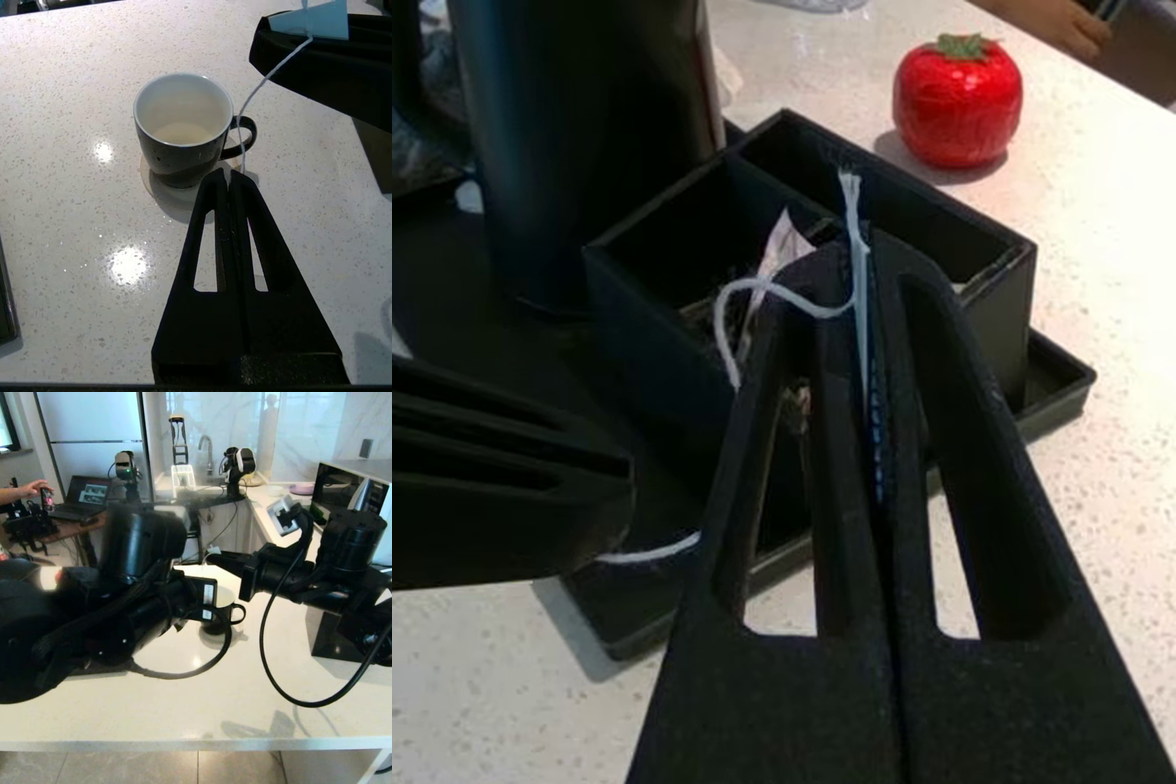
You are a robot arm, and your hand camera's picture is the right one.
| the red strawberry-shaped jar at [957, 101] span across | 72 mm. |
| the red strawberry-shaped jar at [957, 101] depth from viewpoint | 634 mm. |
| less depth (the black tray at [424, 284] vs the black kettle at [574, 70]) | The black kettle. |
